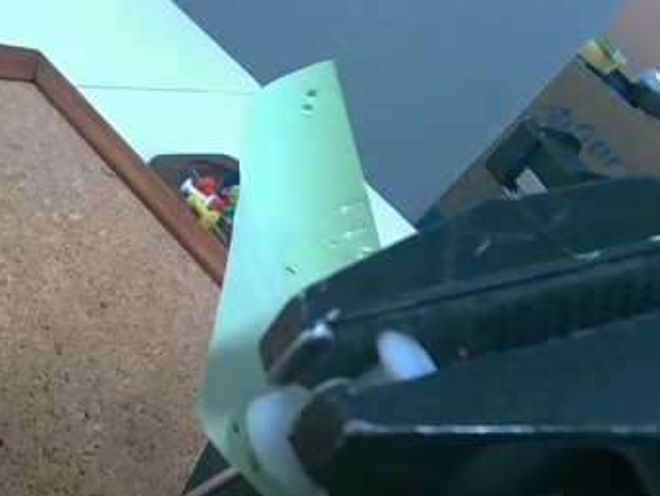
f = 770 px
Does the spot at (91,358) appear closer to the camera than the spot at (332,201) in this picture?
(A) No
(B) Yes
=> (A) No
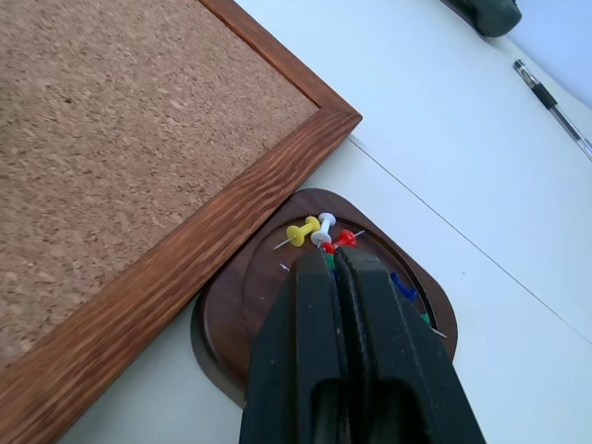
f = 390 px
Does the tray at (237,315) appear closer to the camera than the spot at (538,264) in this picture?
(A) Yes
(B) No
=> (A) Yes
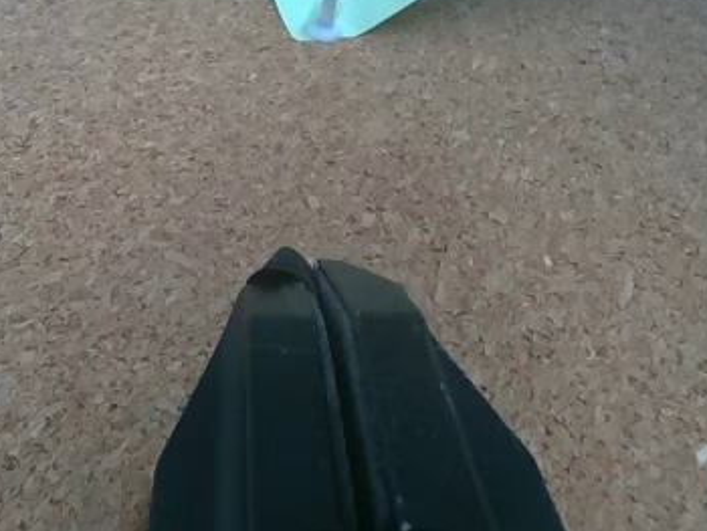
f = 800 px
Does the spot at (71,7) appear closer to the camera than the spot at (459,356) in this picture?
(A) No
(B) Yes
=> (A) No
